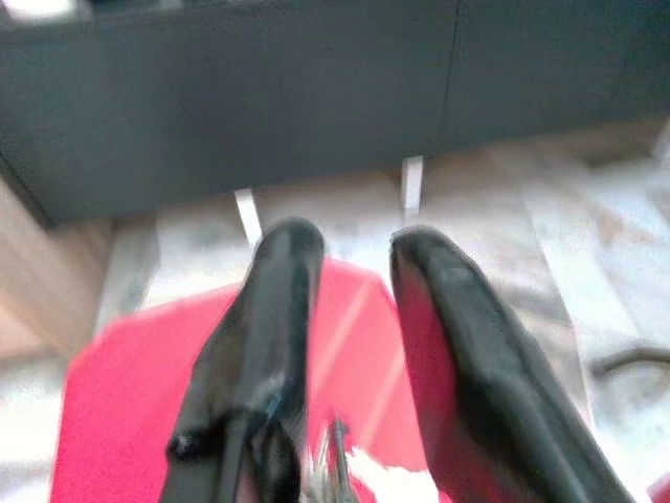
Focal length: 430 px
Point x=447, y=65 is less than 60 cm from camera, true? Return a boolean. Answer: False
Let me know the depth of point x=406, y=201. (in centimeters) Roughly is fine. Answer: 108 cm
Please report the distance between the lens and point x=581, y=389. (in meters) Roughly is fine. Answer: 0.75 m
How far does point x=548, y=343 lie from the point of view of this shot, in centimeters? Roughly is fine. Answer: 82 cm
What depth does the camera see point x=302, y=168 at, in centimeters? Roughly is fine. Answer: 85 cm
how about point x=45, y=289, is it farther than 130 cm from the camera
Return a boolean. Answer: False
